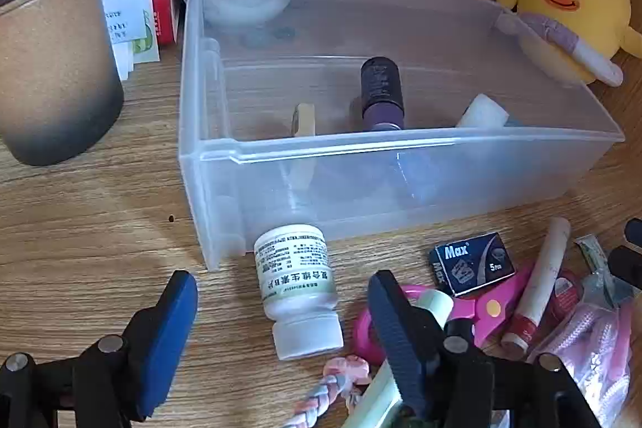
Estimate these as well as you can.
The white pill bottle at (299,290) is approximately 2.8 centimeters in width.
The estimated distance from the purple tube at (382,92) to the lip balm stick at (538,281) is 13.8 centimeters.
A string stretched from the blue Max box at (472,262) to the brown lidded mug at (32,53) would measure 23.2 centimeters.
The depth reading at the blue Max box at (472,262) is 15.2 centimeters.
